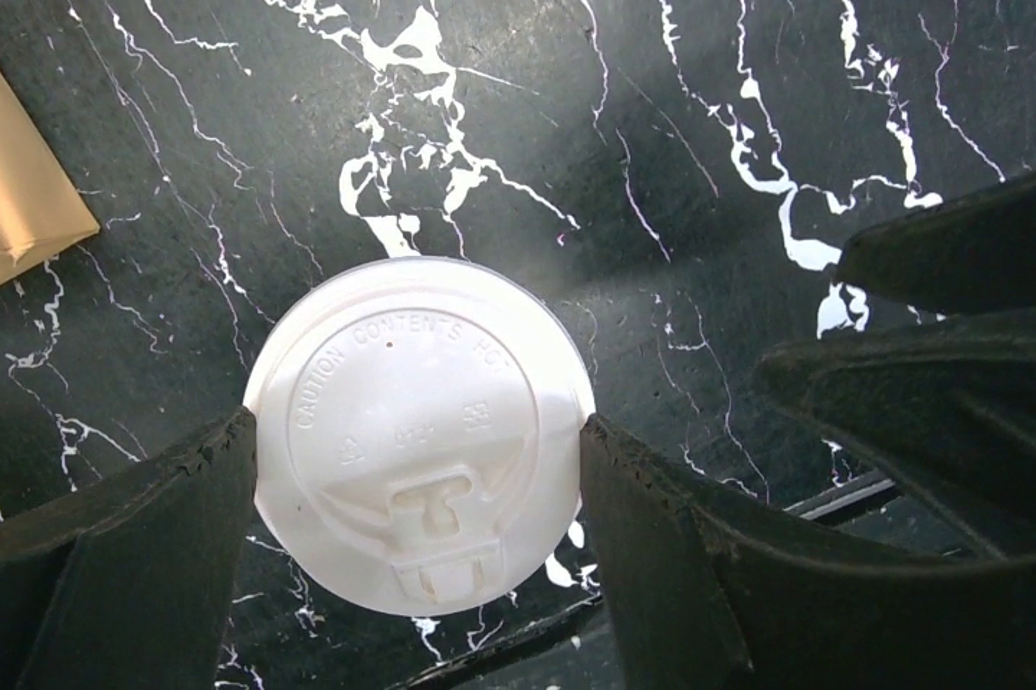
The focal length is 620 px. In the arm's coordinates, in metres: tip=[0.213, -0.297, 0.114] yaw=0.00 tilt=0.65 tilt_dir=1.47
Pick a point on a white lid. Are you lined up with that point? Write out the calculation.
White lid: pixel (416, 426)
Where the gripper would land if lowered straight down: (417, 424)
Offset right in the image ≈ -0.001 m
Offset up in the image ≈ 0.001 m
Image right, in the arm's axes = (cos(yaw), sin(yaw)) = (cos(0.00), sin(0.00)) = (1.000, 0.000)
Image up, in the arm's axes = (-sin(yaw), cos(yaw)) = (0.000, 1.000)
Move = offset right × image right + offset up × image up = -0.001 × (1.000, 0.000) + 0.001 × (0.000, 1.000) = (-0.001, 0.001) m
Goal = tip + move = (0.213, -0.297) + (-0.001, 0.001) = (0.212, -0.296) m
Distance to move = √((-0.001)² + 0.001²) = 0.001 m
Lined up (within 0.02 m)? 0.001 < 0.02, so yes
